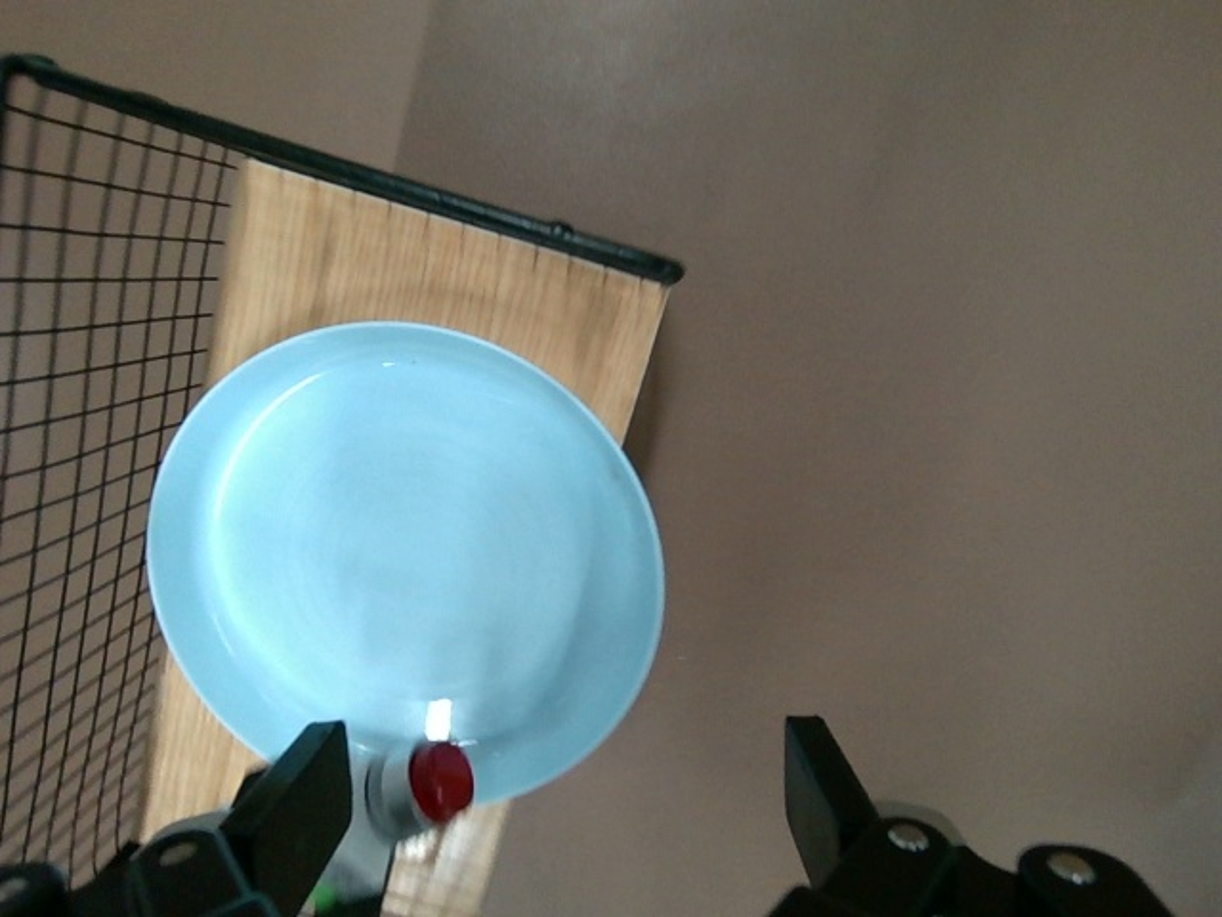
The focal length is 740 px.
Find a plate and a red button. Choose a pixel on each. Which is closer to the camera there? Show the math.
Plate: pixel (405, 545), depth ~ 26.0 cm
Red button: pixel (440, 772), depth ~ 23.6 cm
Depths: 23.6 < 26.0
Closer to the camera: red button
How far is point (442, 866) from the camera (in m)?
0.282
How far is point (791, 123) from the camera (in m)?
0.379
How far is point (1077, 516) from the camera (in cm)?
42.3
